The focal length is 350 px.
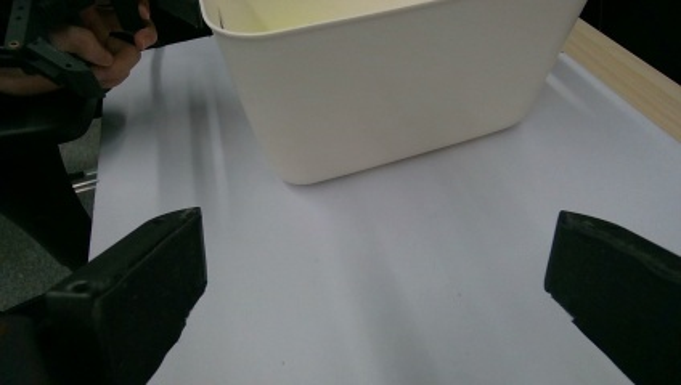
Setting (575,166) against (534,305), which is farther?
(575,166)

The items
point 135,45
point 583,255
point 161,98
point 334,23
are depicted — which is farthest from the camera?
point 161,98

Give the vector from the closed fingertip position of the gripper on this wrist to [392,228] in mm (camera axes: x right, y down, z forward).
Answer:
(33, 22, 163)

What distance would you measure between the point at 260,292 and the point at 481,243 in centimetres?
16.7

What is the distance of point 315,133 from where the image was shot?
247 mm

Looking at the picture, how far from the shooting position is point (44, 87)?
0.985ft

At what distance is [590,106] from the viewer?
339 millimetres

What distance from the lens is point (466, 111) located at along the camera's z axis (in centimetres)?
27.5

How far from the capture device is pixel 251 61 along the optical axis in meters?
0.19

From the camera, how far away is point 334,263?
0.856 feet

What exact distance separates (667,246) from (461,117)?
0.17 meters

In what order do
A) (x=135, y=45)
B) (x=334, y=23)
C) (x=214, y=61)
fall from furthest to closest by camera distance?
(x=214, y=61)
(x=135, y=45)
(x=334, y=23)

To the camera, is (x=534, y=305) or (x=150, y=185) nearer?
(x=534, y=305)

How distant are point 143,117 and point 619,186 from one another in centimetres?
45.2

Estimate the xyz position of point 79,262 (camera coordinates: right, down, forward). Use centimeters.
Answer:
(-35.5, 9.5, 47.1)

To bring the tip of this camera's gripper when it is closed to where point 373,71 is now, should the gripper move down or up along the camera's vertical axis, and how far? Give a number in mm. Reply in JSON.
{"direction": "up", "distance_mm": 81}

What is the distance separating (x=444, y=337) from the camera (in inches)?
8.88

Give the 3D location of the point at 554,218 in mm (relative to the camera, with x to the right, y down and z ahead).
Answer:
(167, 21, 269)

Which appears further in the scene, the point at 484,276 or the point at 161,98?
the point at 161,98

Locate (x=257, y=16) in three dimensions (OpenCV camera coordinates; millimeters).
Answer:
(-80, -171, 339)

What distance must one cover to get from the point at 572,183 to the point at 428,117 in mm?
137

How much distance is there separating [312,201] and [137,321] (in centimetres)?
23.5

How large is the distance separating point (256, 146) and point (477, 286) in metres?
0.23

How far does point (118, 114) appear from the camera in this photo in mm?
377

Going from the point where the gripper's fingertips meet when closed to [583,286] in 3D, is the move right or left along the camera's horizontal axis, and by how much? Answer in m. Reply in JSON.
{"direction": "right", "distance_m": 0.045}

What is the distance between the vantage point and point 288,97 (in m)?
0.21

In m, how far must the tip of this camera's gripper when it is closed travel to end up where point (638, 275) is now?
0.07
